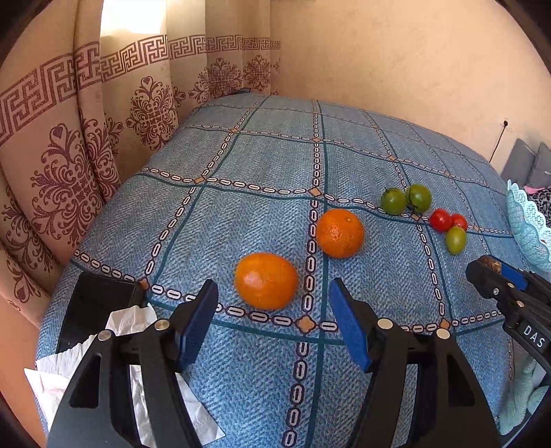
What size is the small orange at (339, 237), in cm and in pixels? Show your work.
Actual size ≈ 3.8 cm
Endpoints: (339, 258), (341, 209)
Size in pixels = √((341 − 339)² + (258 − 209)²) = 49 px
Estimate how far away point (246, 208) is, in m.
0.20
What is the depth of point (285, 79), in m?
0.94
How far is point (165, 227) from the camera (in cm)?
17.5
